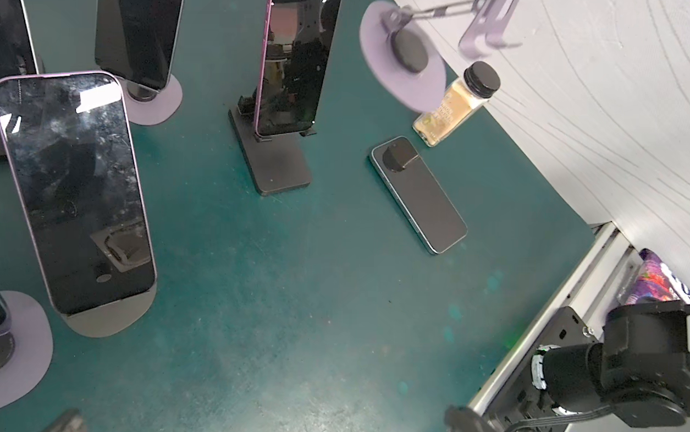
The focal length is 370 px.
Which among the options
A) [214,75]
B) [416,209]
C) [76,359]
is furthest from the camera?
[416,209]

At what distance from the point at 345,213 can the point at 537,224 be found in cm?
30.9

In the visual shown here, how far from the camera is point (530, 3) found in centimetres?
61.5

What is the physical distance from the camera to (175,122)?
1.267 feet

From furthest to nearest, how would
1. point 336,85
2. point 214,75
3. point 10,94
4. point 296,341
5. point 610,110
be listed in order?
point 610,110
point 336,85
point 214,75
point 296,341
point 10,94

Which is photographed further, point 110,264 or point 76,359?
point 76,359

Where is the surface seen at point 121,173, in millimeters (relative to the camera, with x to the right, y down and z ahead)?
(-149, -27, 223)

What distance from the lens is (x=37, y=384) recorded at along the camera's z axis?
0.790 feet

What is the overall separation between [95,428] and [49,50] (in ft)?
1.187

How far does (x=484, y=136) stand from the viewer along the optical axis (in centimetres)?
63.1

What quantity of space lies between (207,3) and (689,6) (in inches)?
22.76

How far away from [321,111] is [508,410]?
0.384 m

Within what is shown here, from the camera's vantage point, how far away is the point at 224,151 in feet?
1.319

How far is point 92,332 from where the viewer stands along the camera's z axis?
272mm

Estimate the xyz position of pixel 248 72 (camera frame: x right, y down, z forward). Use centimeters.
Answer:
(-12.5, -17.4, 46.5)

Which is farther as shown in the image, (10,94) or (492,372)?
(492,372)

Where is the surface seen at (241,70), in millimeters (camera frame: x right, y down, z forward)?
(-135, -176, 461)

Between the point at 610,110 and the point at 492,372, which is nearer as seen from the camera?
the point at 492,372

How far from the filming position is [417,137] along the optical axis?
22.10 inches

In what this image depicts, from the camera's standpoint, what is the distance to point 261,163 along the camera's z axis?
1.345 feet

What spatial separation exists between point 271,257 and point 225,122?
161mm

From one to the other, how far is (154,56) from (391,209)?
0.313 meters

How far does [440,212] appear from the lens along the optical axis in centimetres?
51.2
